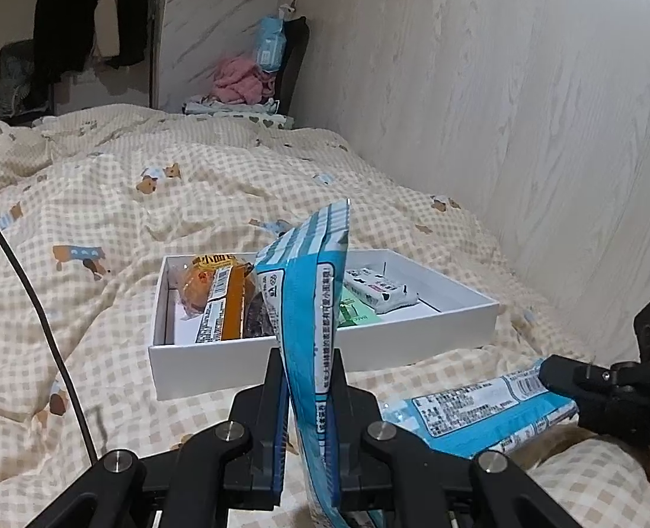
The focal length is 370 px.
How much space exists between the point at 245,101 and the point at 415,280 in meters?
1.415

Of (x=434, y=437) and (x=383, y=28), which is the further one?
(x=383, y=28)

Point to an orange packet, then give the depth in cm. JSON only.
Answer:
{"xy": [216, 297], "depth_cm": 27.0}

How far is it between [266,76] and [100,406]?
1639 mm

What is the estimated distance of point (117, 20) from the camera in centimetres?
149.4

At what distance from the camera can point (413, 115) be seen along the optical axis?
95.9 cm

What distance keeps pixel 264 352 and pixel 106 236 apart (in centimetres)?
34.5

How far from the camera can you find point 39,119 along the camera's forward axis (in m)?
0.932

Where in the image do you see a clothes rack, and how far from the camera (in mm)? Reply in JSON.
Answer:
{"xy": [93, 19], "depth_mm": 1518}

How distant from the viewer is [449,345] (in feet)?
0.869

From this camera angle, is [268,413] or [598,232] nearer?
[268,413]

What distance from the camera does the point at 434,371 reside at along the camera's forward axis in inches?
9.53

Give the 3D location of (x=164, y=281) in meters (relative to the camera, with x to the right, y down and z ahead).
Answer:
(-0.146, 0.016, 0.308)

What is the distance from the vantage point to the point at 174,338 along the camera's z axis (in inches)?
10.48

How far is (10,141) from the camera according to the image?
24.72 inches

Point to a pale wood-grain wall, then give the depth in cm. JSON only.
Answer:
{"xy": [578, 101], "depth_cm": 51.4}

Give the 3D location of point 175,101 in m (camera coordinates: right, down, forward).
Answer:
(-0.882, -0.983, 1.892)

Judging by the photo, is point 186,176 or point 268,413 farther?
point 186,176

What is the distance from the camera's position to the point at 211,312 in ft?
0.843

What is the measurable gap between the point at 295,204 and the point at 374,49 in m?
0.872

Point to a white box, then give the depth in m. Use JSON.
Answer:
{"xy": [252, 368], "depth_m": 0.207}

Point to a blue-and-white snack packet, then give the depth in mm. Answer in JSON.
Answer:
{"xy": [312, 280], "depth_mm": 97}

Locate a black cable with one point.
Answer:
(15, 268)
